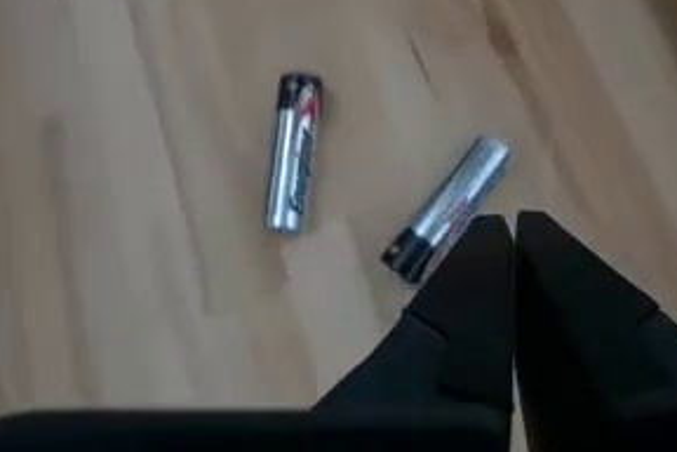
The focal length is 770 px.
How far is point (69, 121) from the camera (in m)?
0.253
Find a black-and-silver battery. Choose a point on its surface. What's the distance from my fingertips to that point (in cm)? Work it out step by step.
Where the fingertips would meet: pixel (492, 244), depth ≈ 10.9 cm
Black-and-silver battery: pixel (419, 248), depth ≈ 22.1 cm
Ahead = object depth - fingertip depth = 22.1 - 10.9 = 11.2 cm
Right of the fingertips ≈ -1.0 cm
Down from the fingertips ≈ 2.0 cm
Straight-line distance = √(ahead² + right² + down²) = √(11.2² + (-1.0)² + 2.0²) = 11.4 cm
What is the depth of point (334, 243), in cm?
23.5
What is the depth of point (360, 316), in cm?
22.8
